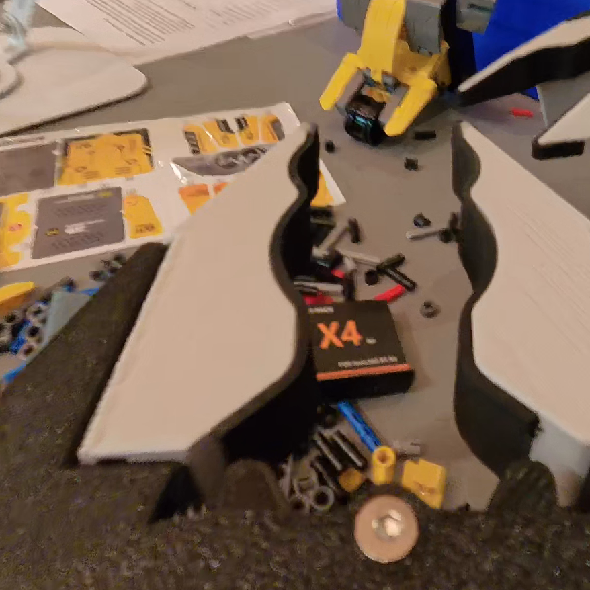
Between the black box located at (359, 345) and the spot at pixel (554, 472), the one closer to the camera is the spot at pixel (554, 472).
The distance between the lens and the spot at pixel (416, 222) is 28.8 cm.
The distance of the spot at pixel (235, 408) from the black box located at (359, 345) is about 15.5 cm.
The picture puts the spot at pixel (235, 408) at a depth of 7.3 cm.
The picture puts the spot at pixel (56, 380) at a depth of 8.0 cm.
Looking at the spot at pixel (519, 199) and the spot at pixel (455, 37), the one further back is the spot at pixel (455, 37).
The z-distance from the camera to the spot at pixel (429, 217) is 29.7 cm.
